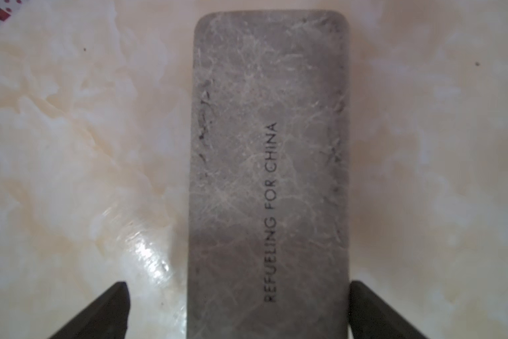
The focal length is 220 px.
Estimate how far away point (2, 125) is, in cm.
12.9
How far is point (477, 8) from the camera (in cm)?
12.2
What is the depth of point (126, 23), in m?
0.128
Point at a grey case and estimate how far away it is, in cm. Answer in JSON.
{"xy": [268, 281], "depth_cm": 8.9}
